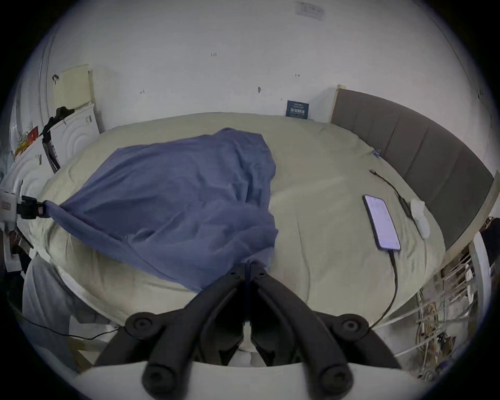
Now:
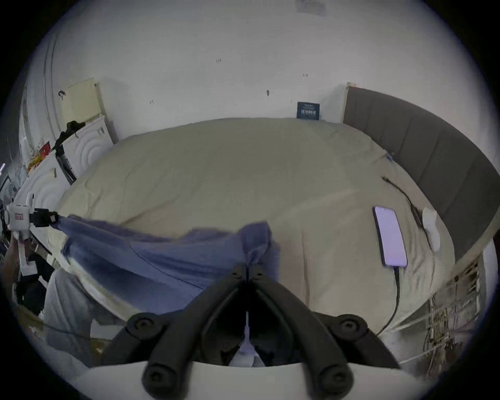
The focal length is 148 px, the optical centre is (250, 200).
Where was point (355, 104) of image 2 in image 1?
[344, 105]
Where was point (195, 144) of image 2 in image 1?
[184, 133]
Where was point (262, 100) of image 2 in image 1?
[252, 97]
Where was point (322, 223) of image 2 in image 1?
[315, 206]
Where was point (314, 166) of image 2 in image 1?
[304, 156]
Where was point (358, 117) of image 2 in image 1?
[346, 117]
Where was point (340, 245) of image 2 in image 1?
[334, 228]
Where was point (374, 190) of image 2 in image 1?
[363, 181]
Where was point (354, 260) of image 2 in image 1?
[350, 242]
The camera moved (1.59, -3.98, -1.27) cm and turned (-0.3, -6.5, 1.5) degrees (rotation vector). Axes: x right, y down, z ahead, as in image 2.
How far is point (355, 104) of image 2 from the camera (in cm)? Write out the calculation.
Same point in image 1: (344, 105)
Lens distortion: too large to triangulate
Depth by eye ≈ 66.4 cm
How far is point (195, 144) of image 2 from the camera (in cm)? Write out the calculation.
Same point in image 1: (184, 133)
Lens distortion: too large to triangulate
Depth by eye ≈ 60.5 cm
